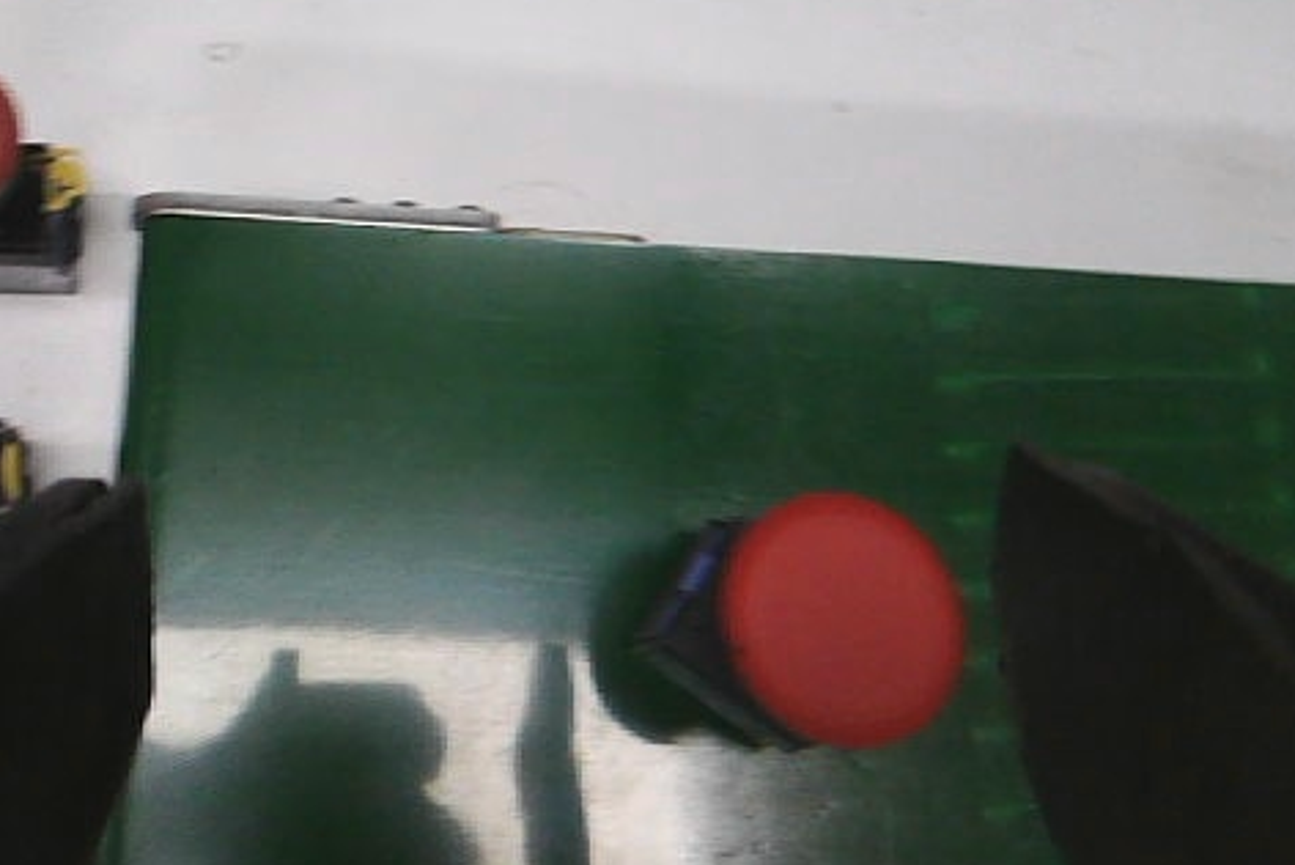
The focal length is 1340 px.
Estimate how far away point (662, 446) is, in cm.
29.1
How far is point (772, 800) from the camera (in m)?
0.270
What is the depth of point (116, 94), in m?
0.371
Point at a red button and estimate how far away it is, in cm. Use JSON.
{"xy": [838, 597], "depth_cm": 20.2}
